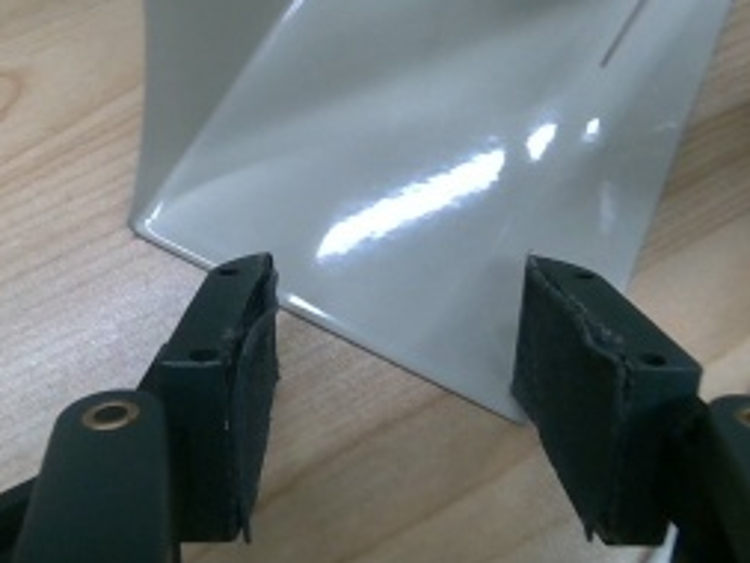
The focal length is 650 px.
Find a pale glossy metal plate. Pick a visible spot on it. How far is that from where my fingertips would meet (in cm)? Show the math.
Where the fingertips would meet: pixel (393, 316), depth ~ 11.4 cm
Pale glossy metal plate: pixel (422, 72), depth ~ 13.3 cm
Ahead = object depth - fingertip depth = 13.3 - 11.4 = 1.9 cm
Right of the fingertips ~ 0.8 cm
Down from the fingertips ~ -4.9 cm
Straight-line distance = sqrt(ahead**2 + right**2 + down**2) = sqrt(1.9**2 + 0.8**2 + (-4.9)**2) = 5.3 cm
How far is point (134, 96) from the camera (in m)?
0.129
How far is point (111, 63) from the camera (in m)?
0.131
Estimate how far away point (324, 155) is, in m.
0.125
